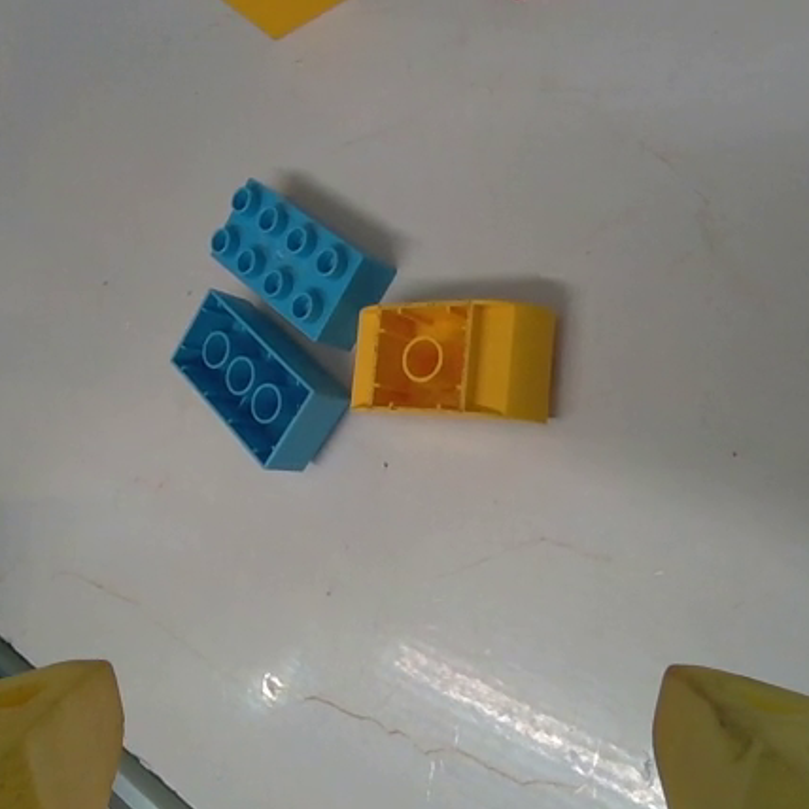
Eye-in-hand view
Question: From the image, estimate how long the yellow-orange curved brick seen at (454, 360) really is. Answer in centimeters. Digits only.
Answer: 5.8

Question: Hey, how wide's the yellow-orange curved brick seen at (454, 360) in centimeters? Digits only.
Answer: 3.1

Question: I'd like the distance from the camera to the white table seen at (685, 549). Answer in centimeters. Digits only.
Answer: 18.6

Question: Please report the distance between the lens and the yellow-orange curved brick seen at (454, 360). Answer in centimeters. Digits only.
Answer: 20.8

